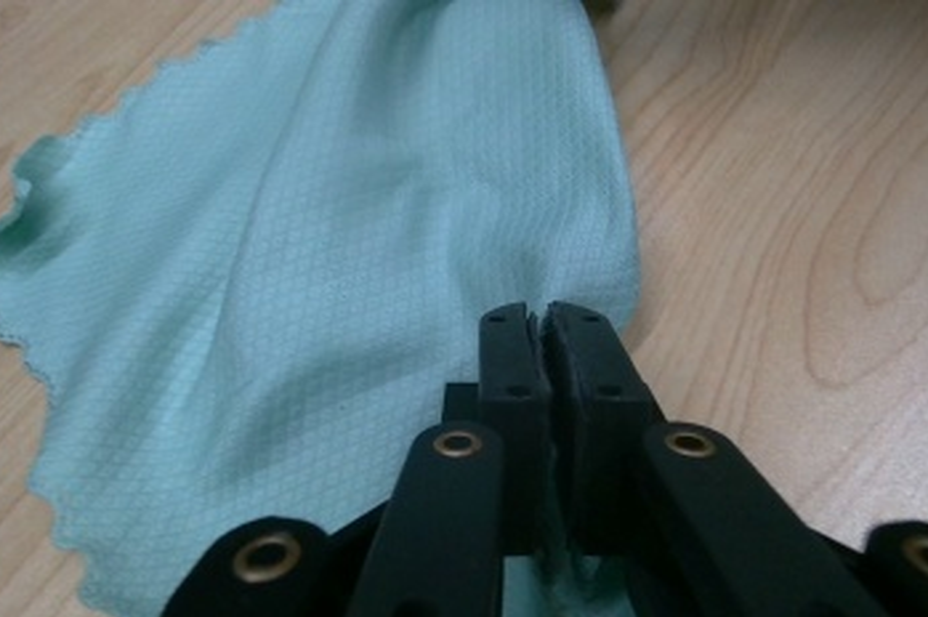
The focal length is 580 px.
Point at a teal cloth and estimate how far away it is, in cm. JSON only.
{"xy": [349, 184], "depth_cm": 11.5}
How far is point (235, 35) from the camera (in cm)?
18.4
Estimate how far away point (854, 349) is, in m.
0.11
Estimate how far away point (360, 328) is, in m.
0.10
